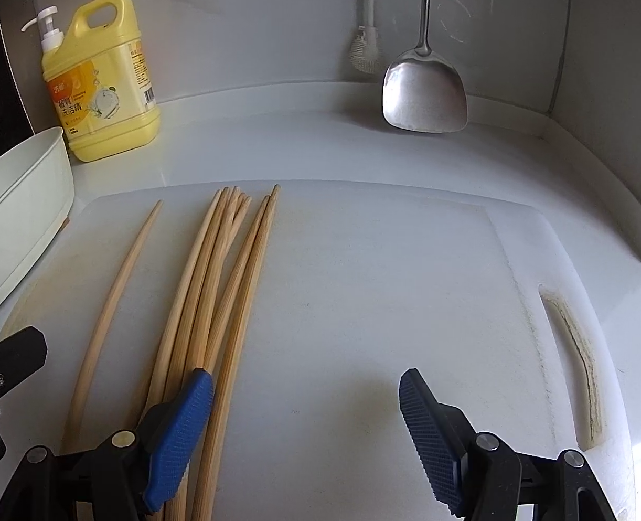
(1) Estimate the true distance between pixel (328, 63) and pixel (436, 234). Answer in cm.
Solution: I'd say 29.2 cm.
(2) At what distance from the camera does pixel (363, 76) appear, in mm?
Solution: Approximately 361 mm.
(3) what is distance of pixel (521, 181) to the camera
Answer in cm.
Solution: Pixel (521, 181) sits about 26.7 cm away.
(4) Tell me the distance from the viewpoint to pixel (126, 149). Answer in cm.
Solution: 34.8 cm or so.
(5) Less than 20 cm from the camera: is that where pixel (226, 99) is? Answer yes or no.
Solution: no
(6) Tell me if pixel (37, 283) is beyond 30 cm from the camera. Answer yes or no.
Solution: no
